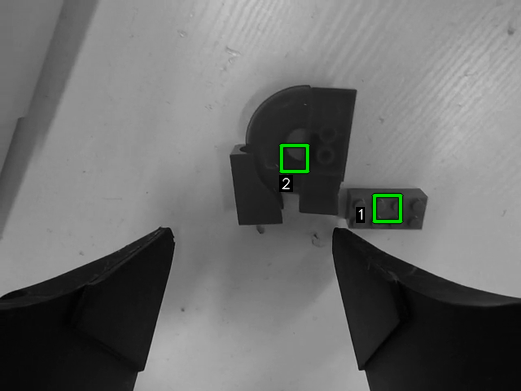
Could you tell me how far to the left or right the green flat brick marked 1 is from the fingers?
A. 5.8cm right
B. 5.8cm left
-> A
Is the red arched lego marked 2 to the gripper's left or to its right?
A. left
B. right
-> B
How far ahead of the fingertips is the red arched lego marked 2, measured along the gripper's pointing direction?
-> 1.6cm
